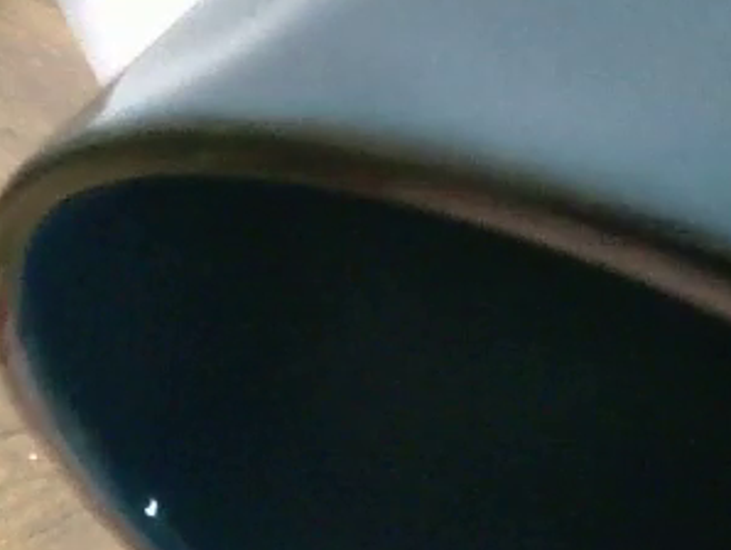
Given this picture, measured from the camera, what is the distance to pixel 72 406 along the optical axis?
8.4 centimetres

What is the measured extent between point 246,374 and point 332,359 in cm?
1.1

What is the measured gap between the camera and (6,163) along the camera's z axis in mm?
491

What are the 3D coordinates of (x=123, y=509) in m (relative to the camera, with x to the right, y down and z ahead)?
(-0.024, 0.024, 0.093)

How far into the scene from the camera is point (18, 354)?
75 millimetres

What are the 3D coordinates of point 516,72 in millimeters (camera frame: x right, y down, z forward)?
(6, -8, 41)

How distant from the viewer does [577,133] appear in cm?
3.9

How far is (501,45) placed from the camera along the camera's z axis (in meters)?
0.043

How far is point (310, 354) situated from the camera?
0.108 metres

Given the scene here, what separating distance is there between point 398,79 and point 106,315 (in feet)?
0.162

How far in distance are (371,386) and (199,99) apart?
0.233 ft

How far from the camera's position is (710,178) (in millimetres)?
38

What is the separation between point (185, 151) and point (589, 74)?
0.058 feet

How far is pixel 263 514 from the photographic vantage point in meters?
0.105

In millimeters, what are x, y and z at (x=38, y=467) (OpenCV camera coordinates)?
(-131, 77, 368)

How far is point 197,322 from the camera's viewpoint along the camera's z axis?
0.314ft
